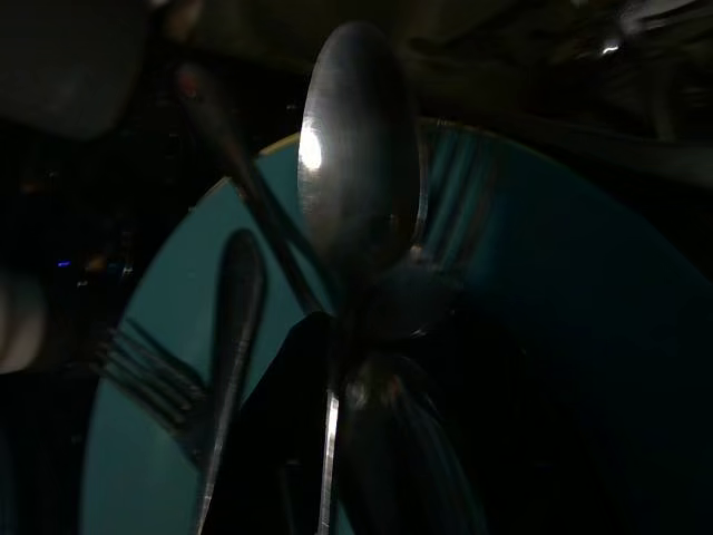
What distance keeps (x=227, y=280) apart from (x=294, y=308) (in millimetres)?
26

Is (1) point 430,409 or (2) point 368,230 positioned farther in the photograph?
(2) point 368,230

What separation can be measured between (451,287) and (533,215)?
2.2 cm

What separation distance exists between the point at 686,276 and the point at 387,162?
0.200 feet

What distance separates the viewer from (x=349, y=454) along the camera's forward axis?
0.275ft

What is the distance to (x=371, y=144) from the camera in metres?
0.099

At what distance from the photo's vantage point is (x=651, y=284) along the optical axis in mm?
84

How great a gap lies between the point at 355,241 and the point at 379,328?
21mm

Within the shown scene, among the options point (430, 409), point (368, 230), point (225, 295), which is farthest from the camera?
point (225, 295)

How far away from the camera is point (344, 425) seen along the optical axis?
85 millimetres

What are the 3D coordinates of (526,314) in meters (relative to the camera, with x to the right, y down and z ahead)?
(0.035, 0.010, 0.095)

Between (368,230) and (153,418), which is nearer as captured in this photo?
(368,230)

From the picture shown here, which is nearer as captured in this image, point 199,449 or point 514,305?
point 514,305

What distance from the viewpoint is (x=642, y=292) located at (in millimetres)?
85

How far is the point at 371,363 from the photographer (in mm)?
90

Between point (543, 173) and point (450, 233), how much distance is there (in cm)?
2.2

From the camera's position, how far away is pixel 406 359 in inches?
3.52

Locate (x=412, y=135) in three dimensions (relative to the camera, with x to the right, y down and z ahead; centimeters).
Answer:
(1.2, -2.8, 9.7)

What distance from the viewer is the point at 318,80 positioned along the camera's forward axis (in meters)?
0.101

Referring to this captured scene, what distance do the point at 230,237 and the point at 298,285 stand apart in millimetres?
31

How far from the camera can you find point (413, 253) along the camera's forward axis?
99mm

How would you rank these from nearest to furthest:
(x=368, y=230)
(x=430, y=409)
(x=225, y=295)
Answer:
(x=430, y=409) < (x=368, y=230) < (x=225, y=295)

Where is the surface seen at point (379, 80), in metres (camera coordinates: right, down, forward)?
(0.004, -0.040, 0.099)
